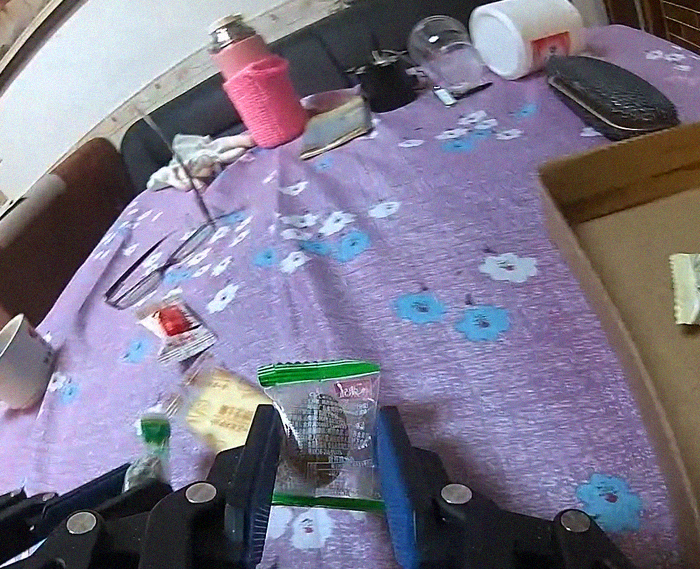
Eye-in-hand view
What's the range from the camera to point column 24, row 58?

123.8 cm

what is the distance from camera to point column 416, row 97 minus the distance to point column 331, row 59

-78.9 cm

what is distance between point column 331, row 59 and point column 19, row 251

125.9 cm

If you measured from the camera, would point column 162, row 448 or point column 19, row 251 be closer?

Point column 162, row 448

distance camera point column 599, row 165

16.6 cm

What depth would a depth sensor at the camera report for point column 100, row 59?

134.3 cm

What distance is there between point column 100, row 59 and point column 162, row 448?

192.0 cm

